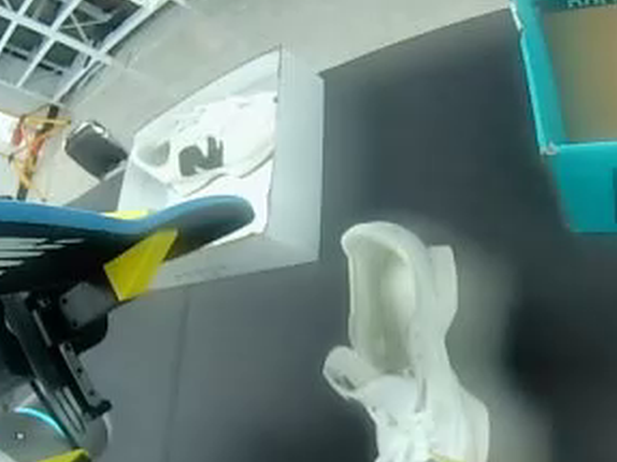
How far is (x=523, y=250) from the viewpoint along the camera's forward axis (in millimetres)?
416

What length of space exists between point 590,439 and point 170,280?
0.63 meters

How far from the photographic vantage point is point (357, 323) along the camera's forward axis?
1.333ft

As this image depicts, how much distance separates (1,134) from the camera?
3933 millimetres

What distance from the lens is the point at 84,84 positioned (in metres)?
4.23

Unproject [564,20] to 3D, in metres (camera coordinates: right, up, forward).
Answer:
(0.310, 0.263, 0.443)

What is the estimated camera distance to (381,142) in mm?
569

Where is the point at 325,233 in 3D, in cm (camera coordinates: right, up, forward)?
(2.2, -0.3, 58.1)

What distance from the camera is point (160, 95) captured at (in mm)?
2821

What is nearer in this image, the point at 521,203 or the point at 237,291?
the point at 521,203

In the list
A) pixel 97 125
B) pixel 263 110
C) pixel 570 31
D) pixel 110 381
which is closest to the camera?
pixel 570 31

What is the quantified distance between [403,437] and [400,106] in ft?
1.32

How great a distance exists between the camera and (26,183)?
4166 millimetres

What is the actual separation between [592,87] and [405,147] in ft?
0.79

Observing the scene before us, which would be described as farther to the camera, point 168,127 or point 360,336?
point 168,127

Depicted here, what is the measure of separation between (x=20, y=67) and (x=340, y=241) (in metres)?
5.13

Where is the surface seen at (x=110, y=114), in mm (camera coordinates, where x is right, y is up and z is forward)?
(-1554, 977, 3335)

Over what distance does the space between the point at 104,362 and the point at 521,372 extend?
0.79 metres

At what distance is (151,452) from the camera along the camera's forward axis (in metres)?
0.67

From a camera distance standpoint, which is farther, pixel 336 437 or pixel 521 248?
pixel 336 437

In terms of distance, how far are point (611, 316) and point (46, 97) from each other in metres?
5.35

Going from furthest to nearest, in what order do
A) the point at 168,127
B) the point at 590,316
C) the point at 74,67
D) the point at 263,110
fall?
the point at 74,67
the point at 168,127
the point at 263,110
the point at 590,316

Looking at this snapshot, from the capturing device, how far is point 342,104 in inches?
24.98
